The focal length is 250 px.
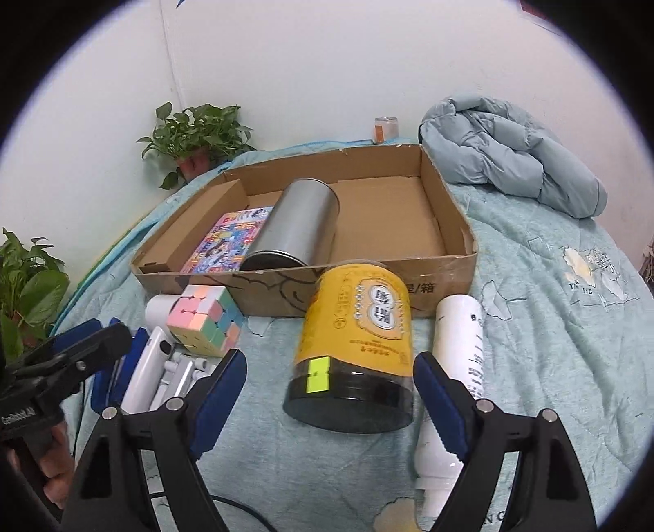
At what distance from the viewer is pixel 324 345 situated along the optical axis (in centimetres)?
14.4

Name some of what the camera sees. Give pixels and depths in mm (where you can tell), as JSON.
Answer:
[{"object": "yellow-labelled plastic jar", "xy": [356, 348], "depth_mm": 139}, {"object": "teal quilted cloth bedspread", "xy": [552, 327]}]

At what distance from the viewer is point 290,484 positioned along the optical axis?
13.9cm

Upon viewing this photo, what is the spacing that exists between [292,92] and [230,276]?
3.211ft

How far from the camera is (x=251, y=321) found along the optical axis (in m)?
0.267

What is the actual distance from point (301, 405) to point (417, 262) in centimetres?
13.5

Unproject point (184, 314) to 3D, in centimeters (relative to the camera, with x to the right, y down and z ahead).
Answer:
(-14.8, 3.5, 22.1)

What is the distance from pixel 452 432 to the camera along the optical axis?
0.065 meters

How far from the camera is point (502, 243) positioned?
29.0 cm

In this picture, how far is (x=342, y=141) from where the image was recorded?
961 mm

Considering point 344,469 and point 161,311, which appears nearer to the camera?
point 344,469

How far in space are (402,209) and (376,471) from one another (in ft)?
1.211

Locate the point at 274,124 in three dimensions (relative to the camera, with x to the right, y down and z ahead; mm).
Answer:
(-252, -689, 942)

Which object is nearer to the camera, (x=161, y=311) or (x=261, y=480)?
(x=261, y=480)

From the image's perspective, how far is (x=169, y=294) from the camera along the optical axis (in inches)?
10.79

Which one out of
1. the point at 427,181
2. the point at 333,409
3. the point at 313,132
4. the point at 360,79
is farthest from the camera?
the point at 313,132

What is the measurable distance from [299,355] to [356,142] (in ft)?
3.254

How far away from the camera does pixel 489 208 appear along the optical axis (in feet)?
1.145
